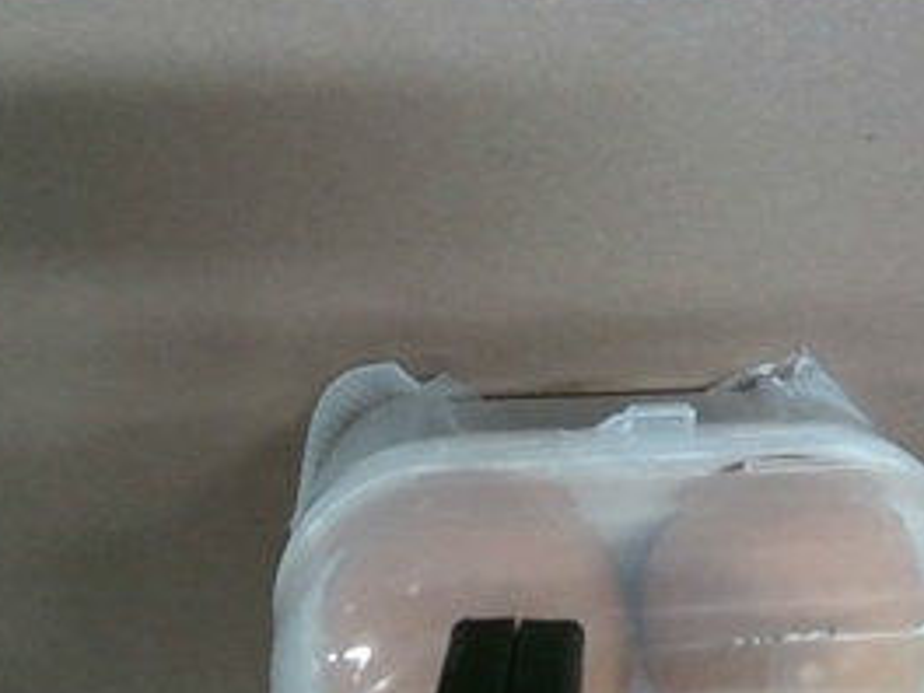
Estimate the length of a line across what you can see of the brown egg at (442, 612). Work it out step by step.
Real span ≈ 4.0 cm
Endpoints: (323, 612), (628, 612)
Span in the image = 628 − 323 = 305 px
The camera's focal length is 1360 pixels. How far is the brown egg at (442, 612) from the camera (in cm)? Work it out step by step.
Depth = focal length × real span ÷ span in the image = 1360 × 4.0 ÷ 305 = 17.8 cm
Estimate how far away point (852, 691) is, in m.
0.172
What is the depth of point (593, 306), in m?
0.225
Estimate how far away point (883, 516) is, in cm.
18.0
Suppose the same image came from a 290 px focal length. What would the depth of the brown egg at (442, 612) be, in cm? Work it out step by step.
Depth = focal length × real span ÷ span in the image = 290 × 4.0 ÷ 305 = 3.8 cm
